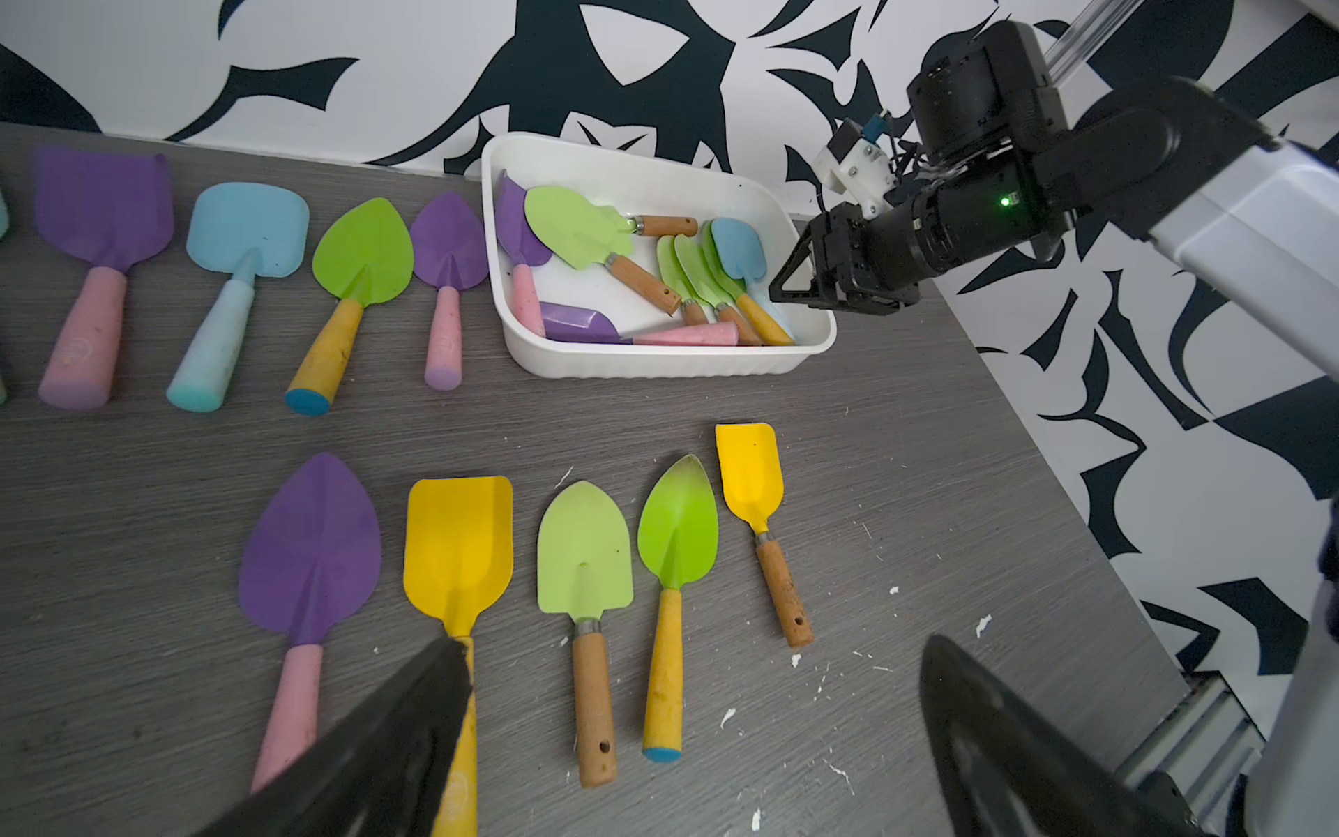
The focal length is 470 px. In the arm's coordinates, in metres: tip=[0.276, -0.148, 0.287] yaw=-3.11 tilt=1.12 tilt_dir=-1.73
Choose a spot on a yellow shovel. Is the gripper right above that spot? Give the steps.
Yellow shovel: at (457, 542)
Where the gripper would land: (529, 727)
Gap right in the picture ≈ -0.068 m
Gap up in the picture ≈ 0.098 m
Picture right, in the arm's axes = (cos(yaw), sin(yaw)) = (cos(-3.11), sin(-3.11)) = (-1.000, -0.032)
Picture up, in the arm's axes = (-sin(yaw), cos(yaw)) = (0.032, -1.000)
Move = gap right × picture right + gap up × picture up = -0.068 × (-1.000, -0.032) + 0.098 × (0.032, -1.000) = (0.071, -0.096) m
Goal = tip + move = (0.276, -0.148) + (0.071, -0.096) = (0.347, -0.244) m
Length of the move = √(0.071² + (-0.096)²) = 0.119 m
Lined up (within 0.02 m)? 0.119 ≥ 0.02, so no
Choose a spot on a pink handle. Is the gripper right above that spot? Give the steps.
Pink handle: at (290, 734)
Where the gripper would land: (529, 727)
Gap right in the picture ≈ -0.122 m
Gap up in the picture ≈ -0.005 m
Picture right, in the arm's axes = (cos(yaw), sin(yaw)) = (cos(-3.11), sin(-3.11)) = (-1.000, -0.032)
Picture up, in the arm's axes = (-sin(yaw), cos(yaw)) = (0.032, -1.000)
Move = gap right × picture right + gap up × picture up = -0.122 × (-1.000, -0.032) + (-0.005) × (0.032, -1.000) = (0.122, 0.009) m
Goal = tip + move = (0.276, -0.148) + (0.122, 0.009) = (0.398, -0.139) m
Length of the move = √(0.122² + 0.009²) = 0.122 m
Lined up (within 0.02 m)? 0.122 ≥ 0.02, so no
